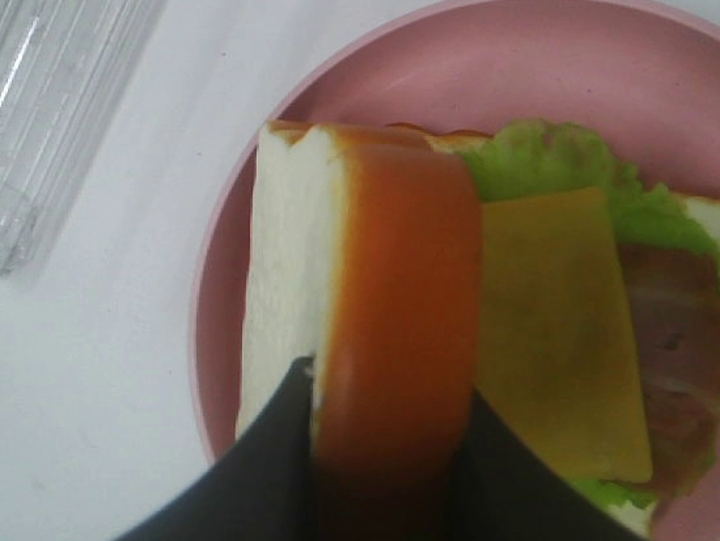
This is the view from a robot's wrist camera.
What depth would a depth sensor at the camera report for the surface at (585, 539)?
Measured from the camera, the surface at (585, 539) is 68 mm away.
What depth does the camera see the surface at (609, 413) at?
The picture puts the surface at (609, 413) at a depth of 174 mm.
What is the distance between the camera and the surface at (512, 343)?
Measured from the camera, the surface at (512, 343) is 178 mm away.
